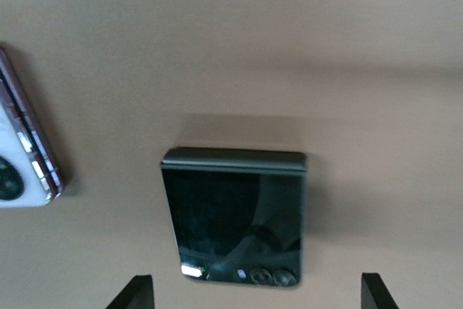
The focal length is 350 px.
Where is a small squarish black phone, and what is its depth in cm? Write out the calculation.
Position in the image: (236, 216)
Endpoints: (170, 214), (302, 220)
Size in pixels = √((302 − 170)² + (220 − 214)²) = 132 px
True size ≈ 6.7 cm
Depth = focal length × true size / size in pixels = 350 × 6.7 / 132 = 17.8 cm
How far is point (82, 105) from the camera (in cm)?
17.3
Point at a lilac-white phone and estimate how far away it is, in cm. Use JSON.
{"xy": [16, 154], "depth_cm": 17.3}
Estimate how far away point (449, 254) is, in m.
0.194
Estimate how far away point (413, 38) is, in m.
0.143
